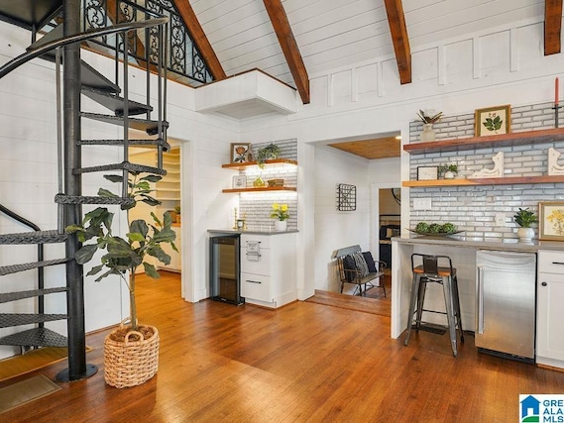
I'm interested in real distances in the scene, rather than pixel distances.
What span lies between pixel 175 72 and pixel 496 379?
4.71 m

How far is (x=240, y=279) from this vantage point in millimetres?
4468

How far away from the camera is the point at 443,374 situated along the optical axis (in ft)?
8.55

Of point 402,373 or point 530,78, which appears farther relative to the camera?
point 530,78

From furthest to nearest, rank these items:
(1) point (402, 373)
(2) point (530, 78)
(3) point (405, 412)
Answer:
(2) point (530, 78) → (1) point (402, 373) → (3) point (405, 412)

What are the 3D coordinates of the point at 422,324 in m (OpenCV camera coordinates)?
(1.51, 1.21, 3.65)

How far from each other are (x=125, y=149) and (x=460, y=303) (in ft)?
11.5

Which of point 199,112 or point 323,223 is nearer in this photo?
point 199,112

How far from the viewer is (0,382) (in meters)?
2.42

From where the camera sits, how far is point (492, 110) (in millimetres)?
3381

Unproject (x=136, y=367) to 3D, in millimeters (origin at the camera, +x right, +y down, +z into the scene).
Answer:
(-1032, 1100, 2372)

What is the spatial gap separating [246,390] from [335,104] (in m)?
3.47

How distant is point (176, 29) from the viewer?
4.54m

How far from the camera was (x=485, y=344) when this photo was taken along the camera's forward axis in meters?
2.94

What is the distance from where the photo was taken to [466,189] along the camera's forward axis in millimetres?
3572

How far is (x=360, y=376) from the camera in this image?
2557 mm

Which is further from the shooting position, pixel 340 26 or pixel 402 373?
pixel 340 26

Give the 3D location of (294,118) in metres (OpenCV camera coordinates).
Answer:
(0.18, -1.31, 4.77)

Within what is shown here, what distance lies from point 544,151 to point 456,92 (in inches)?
39.6

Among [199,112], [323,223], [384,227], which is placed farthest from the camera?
[384,227]

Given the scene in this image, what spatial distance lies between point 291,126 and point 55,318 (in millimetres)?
3567

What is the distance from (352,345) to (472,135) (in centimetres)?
243

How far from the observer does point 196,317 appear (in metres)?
3.91
